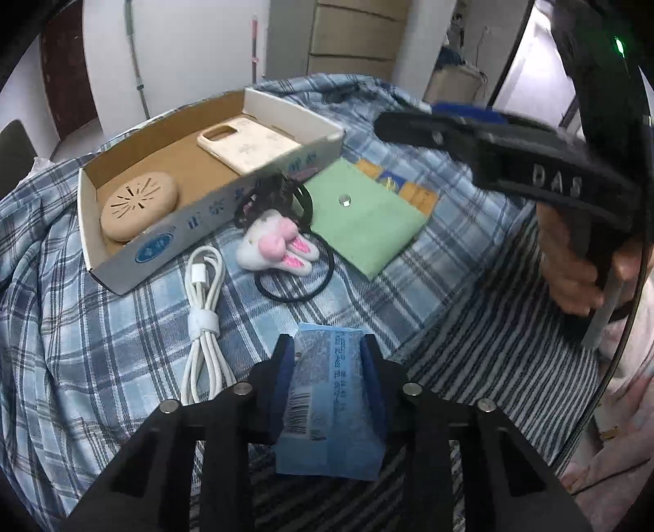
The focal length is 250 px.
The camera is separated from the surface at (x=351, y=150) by 27.1 centimetres.
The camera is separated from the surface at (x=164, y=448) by 4.5 centimetres.
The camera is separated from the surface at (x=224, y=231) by 18.3 centimetres.
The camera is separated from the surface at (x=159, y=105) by 83.9 centimetres.
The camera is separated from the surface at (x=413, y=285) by 18.1 centimetres.
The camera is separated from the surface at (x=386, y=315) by 16.5 centimetres.
